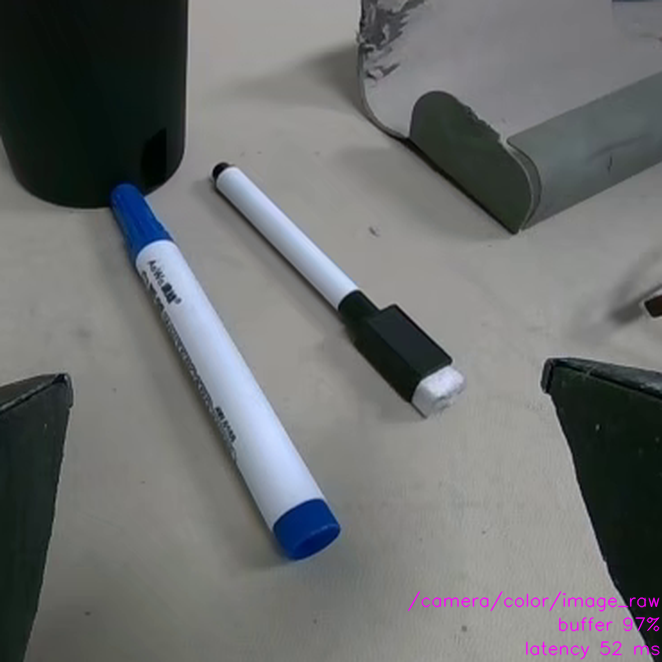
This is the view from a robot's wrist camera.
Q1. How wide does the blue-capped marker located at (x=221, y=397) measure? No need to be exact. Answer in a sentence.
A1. A gripper closing on the blue-capped marker located at (x=221, y=397) needs an opening of about 12 mm.

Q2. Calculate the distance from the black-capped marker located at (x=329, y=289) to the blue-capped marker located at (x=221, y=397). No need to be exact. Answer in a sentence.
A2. The straight-line distance between the black-capped marker located at (x=329, y=289) and the blue-capped marker located at (x=221, y=397) is 46 mm.

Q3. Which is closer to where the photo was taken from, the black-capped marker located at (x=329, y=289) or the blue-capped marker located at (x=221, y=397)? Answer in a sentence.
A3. Between the black-capped marker located at (x=329, y=289) and the blue-capped marker located at (x=221, y=397), the lens is nearest to the blue-capped marker.

